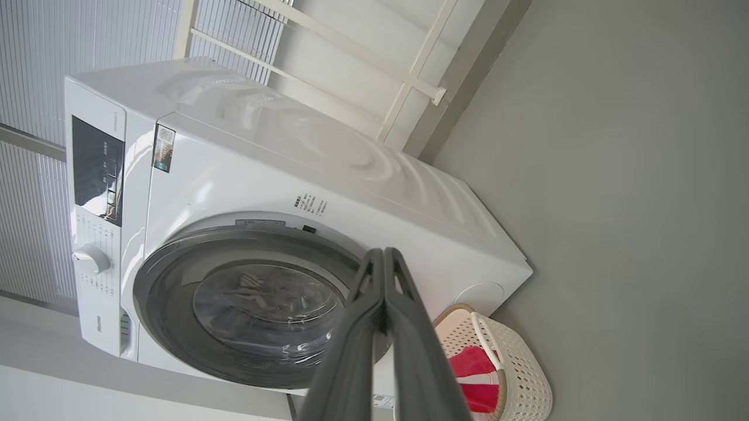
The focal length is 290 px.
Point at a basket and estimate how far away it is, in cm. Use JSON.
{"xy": [527, 380], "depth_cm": 45.5}
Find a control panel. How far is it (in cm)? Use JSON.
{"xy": [97, 169], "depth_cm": 40.9}
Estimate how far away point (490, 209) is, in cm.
82.1
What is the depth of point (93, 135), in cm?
38.4
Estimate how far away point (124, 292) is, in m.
0.54
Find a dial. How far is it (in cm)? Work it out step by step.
Position in the image: (90, 258)
Opposite edges: (79, 246), (101, 272)
Size in pixels = √((101 - 79)² + (272 - 246)²) = 34 px
Actual size ≈ 5.5 cm
Depth = focal length · actual size / size in pixels = 290 · 5.5 / 34 = 46.9 cm
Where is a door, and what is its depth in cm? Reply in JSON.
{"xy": [169, 303], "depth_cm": 51.9}
